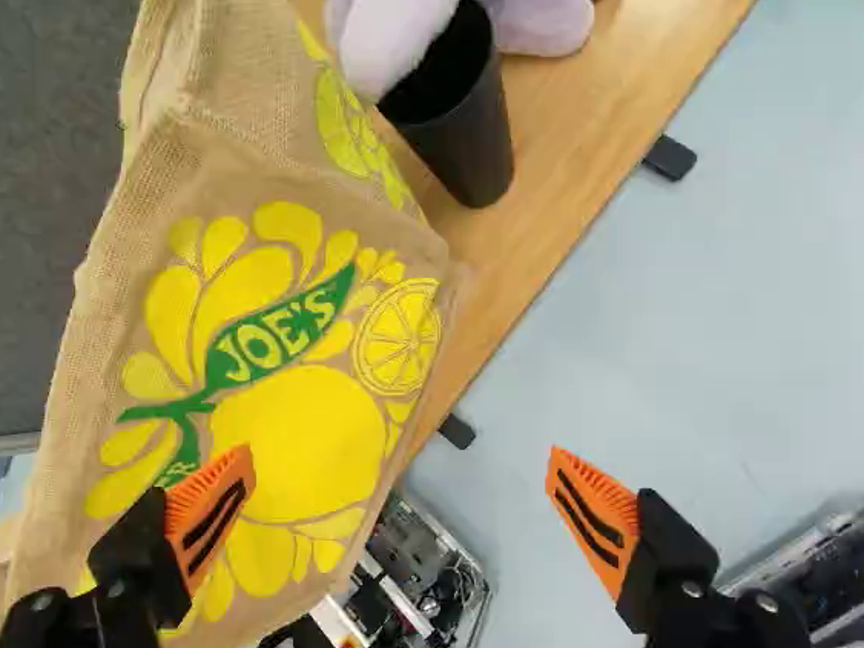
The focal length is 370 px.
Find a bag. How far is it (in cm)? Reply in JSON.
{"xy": [264, 290], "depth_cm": 25.5}
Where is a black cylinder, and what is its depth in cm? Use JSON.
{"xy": [444, 122], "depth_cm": 24.1}
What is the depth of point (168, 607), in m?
0.115
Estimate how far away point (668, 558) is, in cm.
10.9
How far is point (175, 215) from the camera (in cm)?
19.3
